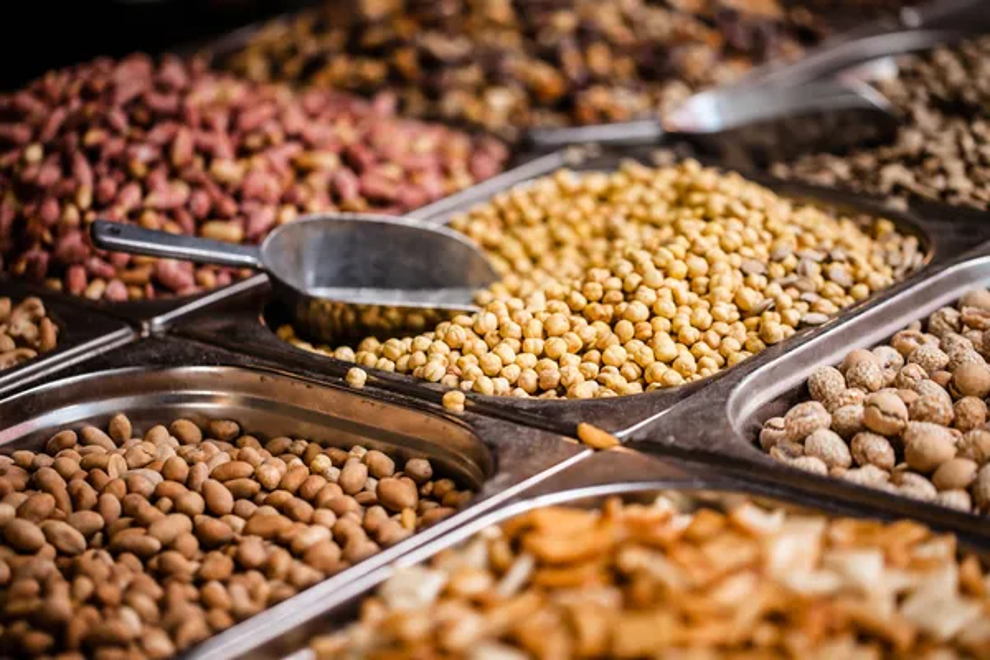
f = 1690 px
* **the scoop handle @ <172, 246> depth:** 0.909 m.
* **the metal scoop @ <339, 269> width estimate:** 0.073 m.
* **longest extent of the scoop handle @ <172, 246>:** 0.093 m.
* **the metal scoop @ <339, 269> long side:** 0.231 m.
